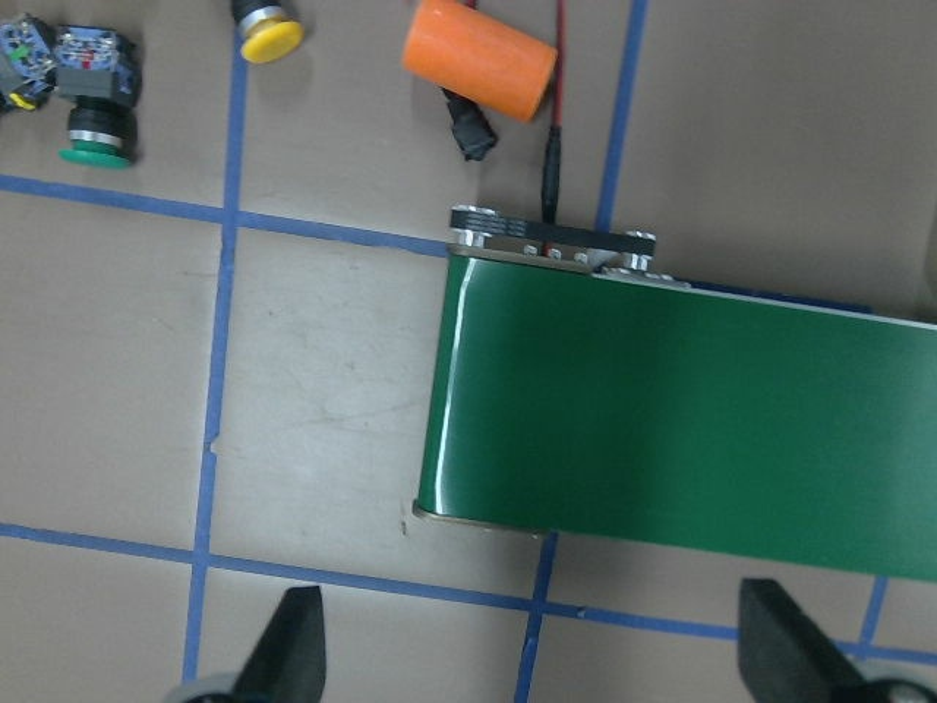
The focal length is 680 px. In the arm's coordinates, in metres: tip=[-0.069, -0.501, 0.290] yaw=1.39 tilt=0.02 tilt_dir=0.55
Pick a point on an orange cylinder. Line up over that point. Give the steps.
Orange cylinder: pixel (460, 50)
Spot straight below the gripper: (491, 403)
Gap right in the picture ≈ -0.013 m
Gap up in the picture ≈ 0.198 m
Picture right, in the arm's axes = (cos(yaw), sin(yaw)) = (cos(1.39), sin(1.39)) = (0.180, 0.984)
Picture up, in the arm's axes = (-sin(yaw), cos(yaw)) = (-0.984, 0.180)
Move = gap right * picture right + gap up * picture up = -0.013 * (0.180, 0.984) + 0.198 * (-0.984, 0.180) = (-0.197, 0.023) m
New position = tip + move = (-0.069, -0.501) + (-0.197, 0.023) = (-0.266, -0.478) m
Length of the move = sqrt((-0.197)^2 + 0.023^2) = 0.198 m
Lined up to begin with (within 0.02 m)? 0.198 >= 0.02, so no
